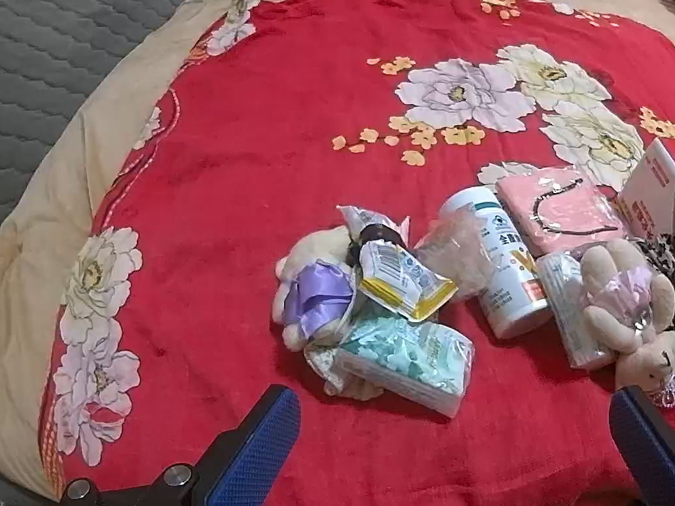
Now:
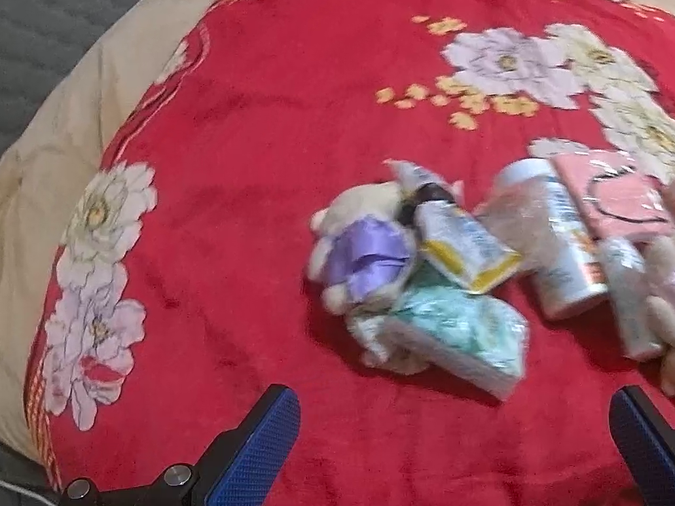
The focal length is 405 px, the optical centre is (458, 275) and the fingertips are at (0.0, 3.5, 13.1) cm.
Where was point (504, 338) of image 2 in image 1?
[446, 360]
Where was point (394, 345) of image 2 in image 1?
[348, 374]
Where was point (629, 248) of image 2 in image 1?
[569, 261]
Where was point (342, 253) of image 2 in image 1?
[295, 296]
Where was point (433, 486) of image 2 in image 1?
[393, 499]
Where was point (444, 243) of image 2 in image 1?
[379, 280]
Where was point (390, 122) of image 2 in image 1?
[345, 167]
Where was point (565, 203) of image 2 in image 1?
[506, 226]
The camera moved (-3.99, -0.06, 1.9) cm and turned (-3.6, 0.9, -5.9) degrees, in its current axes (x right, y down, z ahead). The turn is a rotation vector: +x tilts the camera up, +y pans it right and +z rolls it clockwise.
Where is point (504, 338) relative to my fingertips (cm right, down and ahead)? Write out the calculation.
Same point in image 1: (446, 360)
Lens distortion: small
Corrected for the turn = (446, 360) rotated by (3.6, -0.9, 5.9) degrees = (433, 332)
Parallax in x = 433 - 504 = -71 px
Pixels from centre = 433 - 458 = -25 px
Depth = (focal length * move right - pixels from centre * move ahead) / parallax = (405 * (-3.99) - (-25) * 1.9) / (-71) = (-1615.95 - (-47.5)) / (-71) = -1568.45 / (-71) = 22.1 cm
Right of the camera = (x - centre x) * depth / focal length = (504 - 458) * 22.1 / 405 = 2.5 cm
Down from the camera = (y - centre y) * depth / focal length = (338 - 275) * 22.1 / 405 = 3.4 cm
From the fingertips = (right, down, depth) - fingertips = (2.5, 3.4, 22.1) - (0.0, 3.5, 13.1) = (2.5, -0.1, 9.0) cm
Between the fingers? no
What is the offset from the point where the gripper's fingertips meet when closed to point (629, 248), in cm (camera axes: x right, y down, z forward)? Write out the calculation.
Same point in image 1: (569, 261)
Lens distortion: too large to triangulate
Depth by eye ≈ 25.1 cm
Right of the camera ≈ 11.4 cm
Down from the camera ≈ -1.8 cm
From the fingertips = (right, down, depth) - fingertips = (11.4, -1.8, 25.1) - (0.0, 3.5, 13.1) = (11.4, -5.3, 12.0) cm
Between the fingers? no
